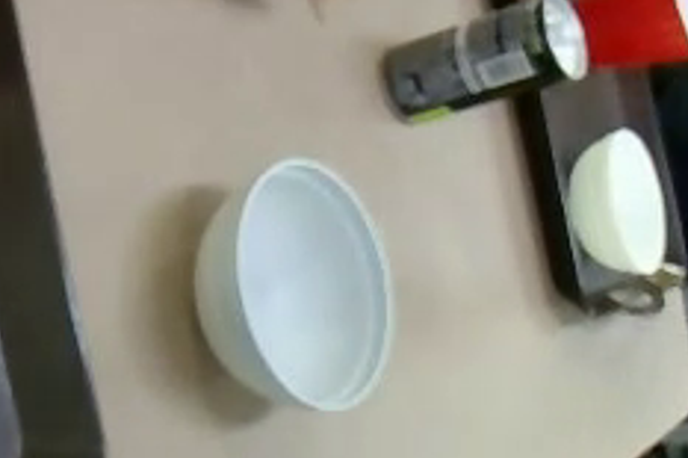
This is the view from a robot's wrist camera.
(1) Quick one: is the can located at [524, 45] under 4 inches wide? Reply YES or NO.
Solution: YES
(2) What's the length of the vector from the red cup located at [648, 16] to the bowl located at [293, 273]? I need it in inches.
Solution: 17.7 inches
